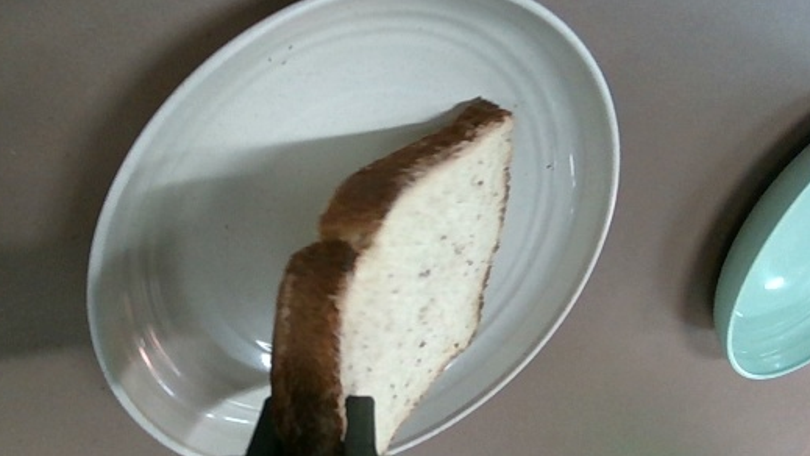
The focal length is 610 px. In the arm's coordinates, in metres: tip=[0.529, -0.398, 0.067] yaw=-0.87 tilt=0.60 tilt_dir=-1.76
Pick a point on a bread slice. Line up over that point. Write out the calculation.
Bread slice: pixel (378, 302)
Spot straight below the gripper: (258, 300)
Error right in the picture: about 0.023 m
Error up in the picture: about 0.028 m
Picture right, in the arm's axes = (cos(yaw), sin(yaw)) = (cos(-0.87), sin(-0.87)) = (0.645, -0.764)
Picture up, in the arm's axes = (-sin(yaw), cos(yaw)) = (0.764, 0.645)
Move = error right * picture right + error up * picture up = 0.023 * (0.645, -0.764) + 0.028 * (0.764, 0.645) = (0.036, 0.000) m
Target = tip + move = (0.529, -0.398) + (0.036, 0.000) = (0.565, -0.398) m
Length of the move = sqrt(0.036^2 + 0.000^2) = 0.036 m
Lined up to begin with (within 0.02 m)? 0.036 >= 0.02, so no
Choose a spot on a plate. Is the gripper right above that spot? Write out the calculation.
Plate: pixel (347, 75)
Spot straight below the gripper: (258, 300)
Error right in the picture: about 0.039 m
Error up in the picture: about 0.072 m
Picture right, in the arm's axes = (cos(yaw), sin(yaw)) = (cos(-0.87), sin(-0.87)) = (0.645, -0.764)
Picture up, in the arm's axes = (-sin(yaw), cos(yaw)) = (0.764, 0.645)
Move = error right * picture right + error up * picture up = 0.039 * (0.645, -0.764) + 0.072 * (0.764, 0.645) = (0.080, 0.017) m
Target = tip + move = (0.529, -0.398) + (0.080, 0.017) = (0.609, -0.381) m
Length of the move = sqrt(0.080^2 + 0.017^2) = 0.082 m
Lined up (within 0.02 m)? 0.082 >= 0.02, so no
